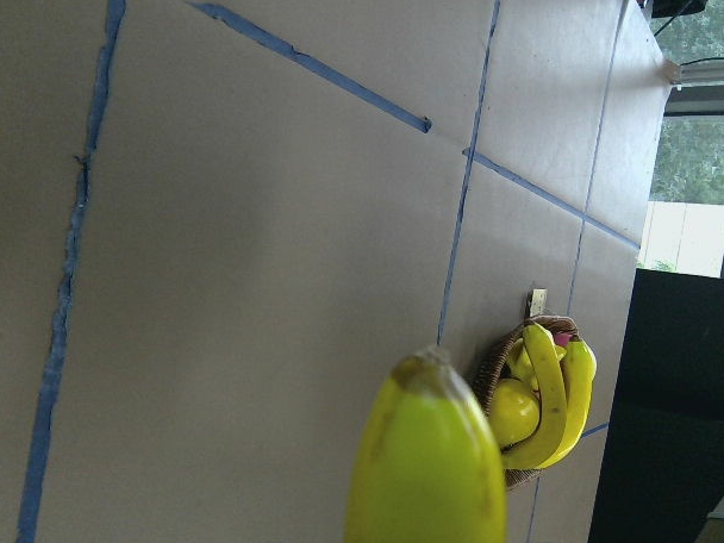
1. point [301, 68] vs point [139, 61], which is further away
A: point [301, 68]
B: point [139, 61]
A
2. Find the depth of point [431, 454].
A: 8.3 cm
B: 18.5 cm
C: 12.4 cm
C
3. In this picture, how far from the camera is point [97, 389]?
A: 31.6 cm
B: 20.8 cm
A
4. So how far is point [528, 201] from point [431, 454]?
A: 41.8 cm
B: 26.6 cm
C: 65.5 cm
C
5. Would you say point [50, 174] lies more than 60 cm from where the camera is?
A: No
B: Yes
A
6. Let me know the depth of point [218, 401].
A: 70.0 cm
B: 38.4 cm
B
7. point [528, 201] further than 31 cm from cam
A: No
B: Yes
B
